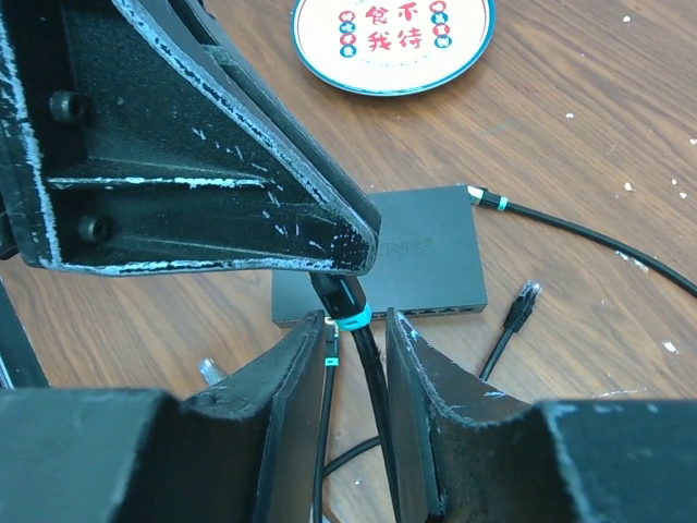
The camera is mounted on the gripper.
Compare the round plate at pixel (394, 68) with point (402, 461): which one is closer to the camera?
Point (402, 461)
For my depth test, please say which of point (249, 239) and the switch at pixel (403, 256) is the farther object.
The switch at pixel (403, 256)
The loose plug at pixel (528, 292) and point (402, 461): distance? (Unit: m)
Around 0.260 metres
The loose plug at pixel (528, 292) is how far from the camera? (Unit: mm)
Around 322 millimetres
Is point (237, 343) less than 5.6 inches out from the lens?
No
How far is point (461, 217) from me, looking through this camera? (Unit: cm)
Around 33.1 centimetres
